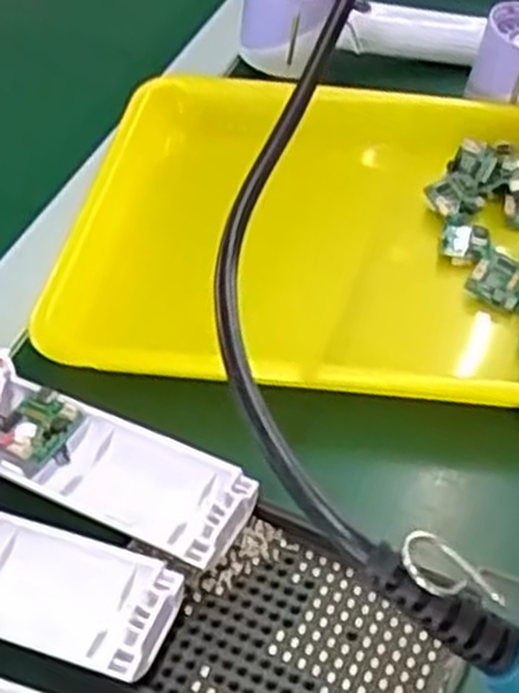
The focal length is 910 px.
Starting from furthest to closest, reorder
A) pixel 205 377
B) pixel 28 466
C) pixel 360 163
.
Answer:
pixel 360 163
pixel 205 377
pixel 28 466

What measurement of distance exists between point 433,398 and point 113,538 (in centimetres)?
16.1

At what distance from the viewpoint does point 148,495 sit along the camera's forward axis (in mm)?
355

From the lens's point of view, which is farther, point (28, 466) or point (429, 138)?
point (429, 138)

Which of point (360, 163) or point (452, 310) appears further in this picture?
point (360, 163)

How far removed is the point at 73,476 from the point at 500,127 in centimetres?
33.7

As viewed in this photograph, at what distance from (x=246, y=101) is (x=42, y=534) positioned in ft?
1.053

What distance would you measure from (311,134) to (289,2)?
0.314 feet

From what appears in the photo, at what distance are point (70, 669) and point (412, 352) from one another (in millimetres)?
240

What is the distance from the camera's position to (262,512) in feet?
1.186

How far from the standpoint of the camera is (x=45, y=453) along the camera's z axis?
1.217 ft

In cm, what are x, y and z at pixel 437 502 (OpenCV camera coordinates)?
(7.7, 6.8, 38.5)

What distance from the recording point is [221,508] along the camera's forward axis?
346 millimetres

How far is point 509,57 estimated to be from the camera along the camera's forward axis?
1.797 ft

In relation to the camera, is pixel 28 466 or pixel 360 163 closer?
pixel 28 466

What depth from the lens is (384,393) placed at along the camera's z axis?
41.8 cm

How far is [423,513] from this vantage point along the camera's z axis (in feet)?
1.256

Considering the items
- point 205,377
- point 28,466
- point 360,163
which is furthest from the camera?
point 360,163

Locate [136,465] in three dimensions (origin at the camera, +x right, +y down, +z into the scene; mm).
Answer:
(-48, 47, 367)

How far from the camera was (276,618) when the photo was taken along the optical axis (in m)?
0.339

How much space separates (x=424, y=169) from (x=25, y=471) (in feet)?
1.000

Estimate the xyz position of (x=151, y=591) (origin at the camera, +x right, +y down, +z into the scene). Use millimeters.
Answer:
(-37, 86, 322)

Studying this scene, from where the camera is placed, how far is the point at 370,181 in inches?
21.02
